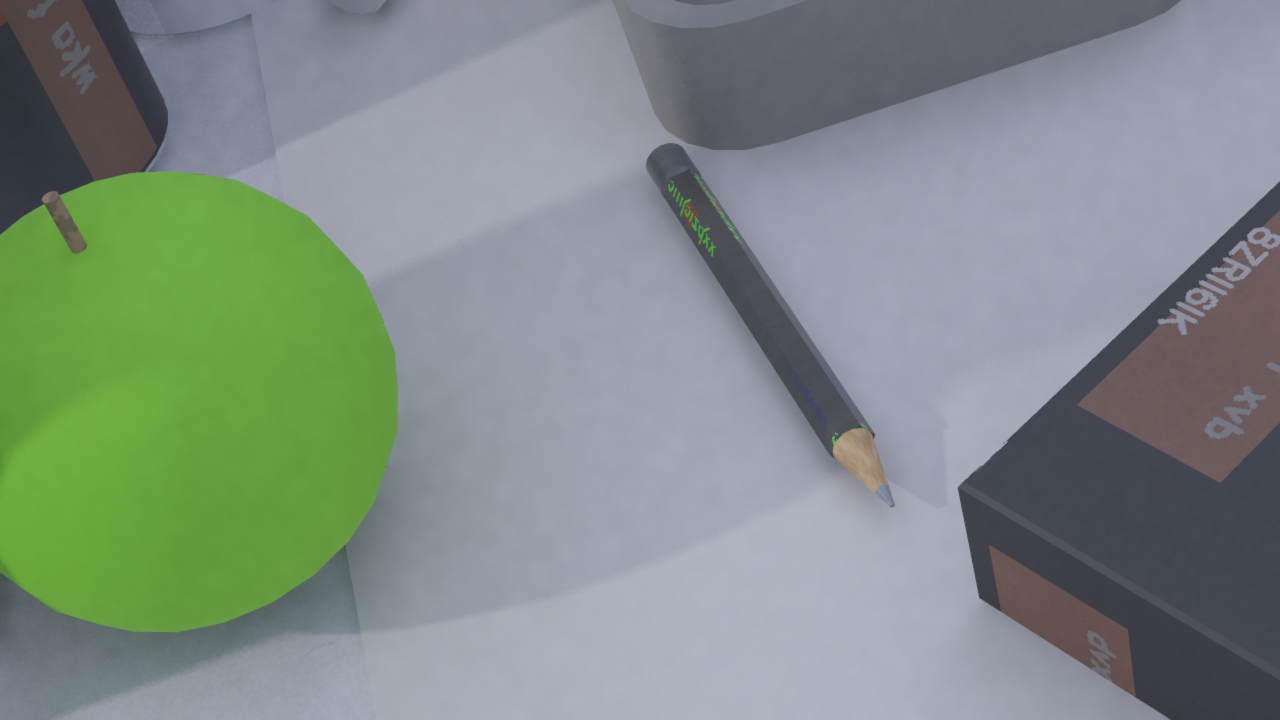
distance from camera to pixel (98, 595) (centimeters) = 32.2
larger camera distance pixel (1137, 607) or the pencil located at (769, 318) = pencil located at (769, 318)
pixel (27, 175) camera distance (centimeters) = 42.1
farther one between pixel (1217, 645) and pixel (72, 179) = pixel (72, 179)
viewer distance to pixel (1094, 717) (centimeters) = 30.5
